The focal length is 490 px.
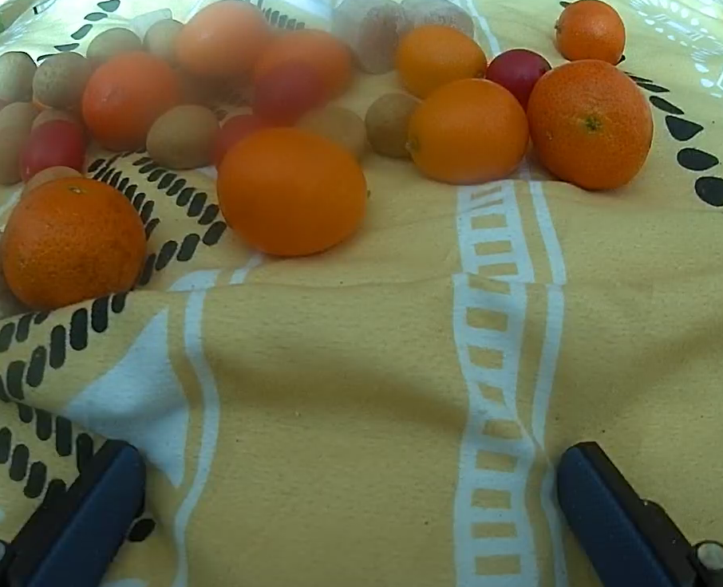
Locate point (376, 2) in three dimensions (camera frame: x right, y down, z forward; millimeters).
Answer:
(7, -124, 183)

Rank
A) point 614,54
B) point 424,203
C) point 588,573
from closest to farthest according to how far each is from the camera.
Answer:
point 588,573, point 424,203, point 614,54

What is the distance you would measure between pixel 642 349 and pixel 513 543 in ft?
0.181

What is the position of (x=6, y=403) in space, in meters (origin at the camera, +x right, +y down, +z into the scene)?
(-0.087, 0.026, 0.096)

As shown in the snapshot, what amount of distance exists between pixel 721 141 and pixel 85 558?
237mm

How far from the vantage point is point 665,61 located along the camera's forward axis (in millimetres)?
216

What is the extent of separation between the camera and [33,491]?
0.084 m

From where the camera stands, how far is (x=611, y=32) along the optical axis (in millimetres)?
192

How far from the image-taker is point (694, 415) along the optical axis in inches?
3.81

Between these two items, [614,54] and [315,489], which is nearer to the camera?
[315,489]

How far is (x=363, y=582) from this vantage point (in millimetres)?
77

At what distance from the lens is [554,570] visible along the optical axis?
80 mm

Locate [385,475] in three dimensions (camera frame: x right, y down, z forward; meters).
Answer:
(0.005, 0.035, 0.090)

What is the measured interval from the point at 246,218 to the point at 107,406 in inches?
2.30

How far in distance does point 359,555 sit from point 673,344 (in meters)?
0.088

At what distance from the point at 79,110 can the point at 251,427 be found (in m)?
0.153

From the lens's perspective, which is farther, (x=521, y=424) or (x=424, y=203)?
(x=424, y=203)

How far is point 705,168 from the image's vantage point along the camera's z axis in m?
0.143

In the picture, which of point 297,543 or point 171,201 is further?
point 171,201

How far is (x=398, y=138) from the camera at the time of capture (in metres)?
0.157

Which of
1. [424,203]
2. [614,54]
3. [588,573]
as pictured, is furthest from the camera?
[614,54]

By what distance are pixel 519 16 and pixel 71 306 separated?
27.2 cm

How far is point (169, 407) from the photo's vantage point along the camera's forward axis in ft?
0.317
